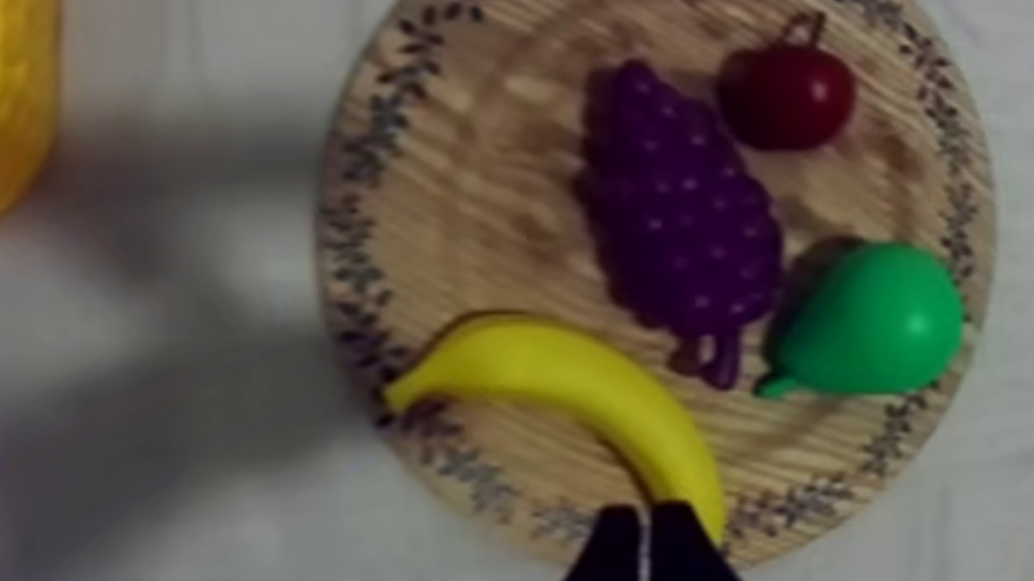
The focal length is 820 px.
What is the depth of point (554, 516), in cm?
35.3
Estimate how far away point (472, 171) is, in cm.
34.1
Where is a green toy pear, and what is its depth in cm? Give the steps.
Position in the image: (870, 316)
Opposite edges: (858, 243), (861, 394)
Span in the image = sqrt((861 - 858)^2 + (394 - 243)^2) = 151 px
True span: about 6.7 cm
Distance = focal length * true span / span in the image = 820 * 6.7 / 151 = 36.4 cm
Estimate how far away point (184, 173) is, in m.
0.312
